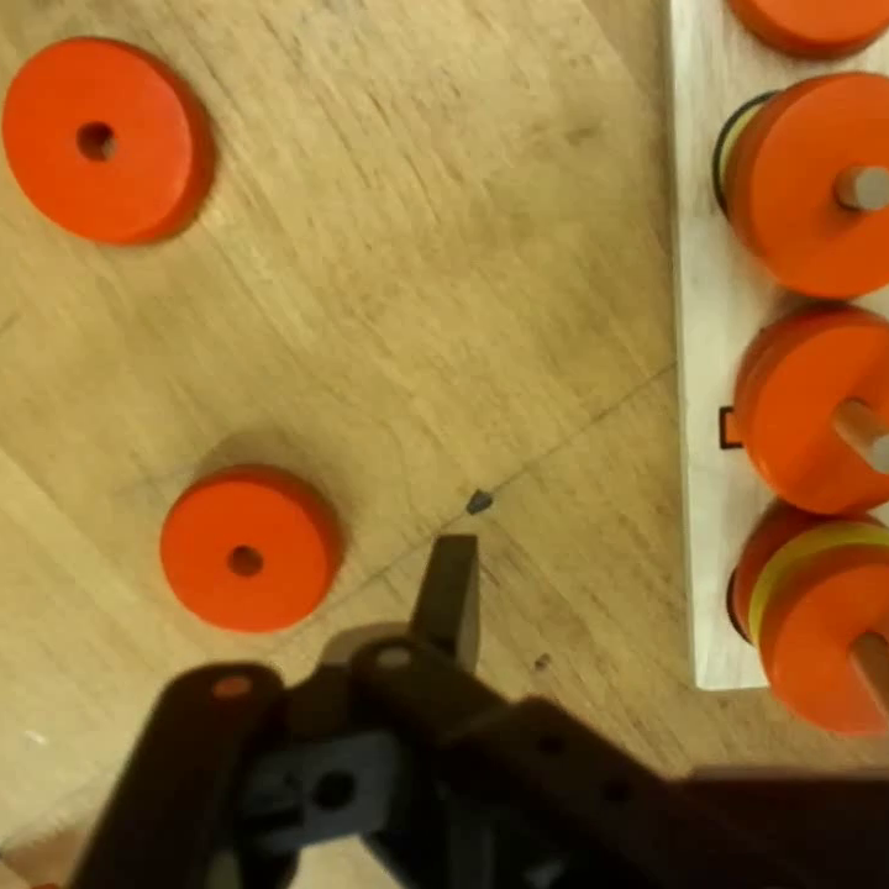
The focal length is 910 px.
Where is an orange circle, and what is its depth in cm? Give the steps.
Pixel: (101, 115)
Opposite edges: (64, 228), (150, 55)
Size in pixels = sqrt((150 - 64)**2 + (228 - 55)**2) = 193 px
Actual size ~ 3.6 cm
Distance from the camera = focal length * actual size / size in pixels = 910 * 3.6 / 193 = 17.0 cm
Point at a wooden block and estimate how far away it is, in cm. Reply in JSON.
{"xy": [727, 69], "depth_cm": 16.5}
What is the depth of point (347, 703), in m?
0.11
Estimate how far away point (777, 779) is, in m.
0.10
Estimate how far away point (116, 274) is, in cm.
18.5
